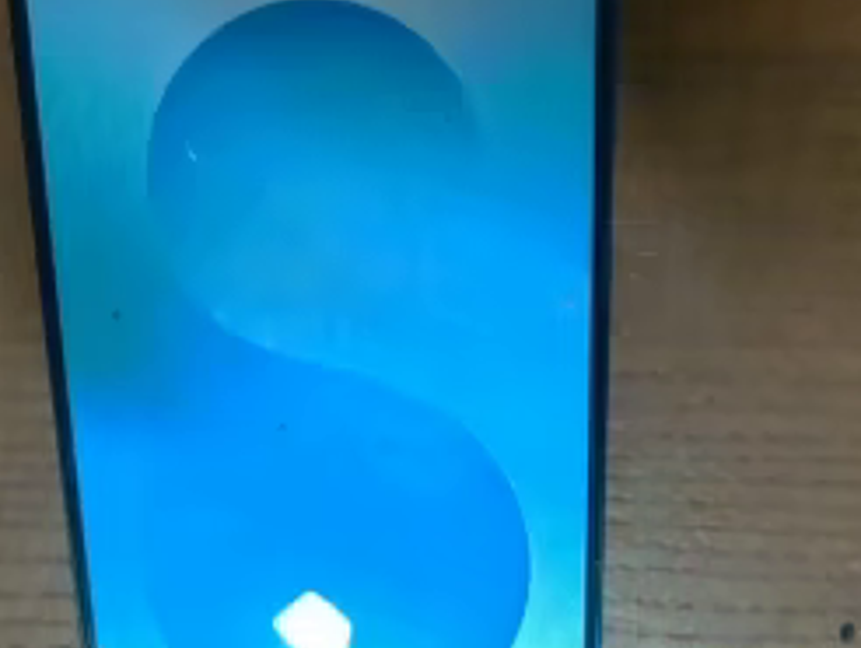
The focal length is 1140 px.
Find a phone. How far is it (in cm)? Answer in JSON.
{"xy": [313, 29], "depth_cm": 13.9}
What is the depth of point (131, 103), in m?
0.143
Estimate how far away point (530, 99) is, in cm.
14.0
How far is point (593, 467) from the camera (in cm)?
15.4
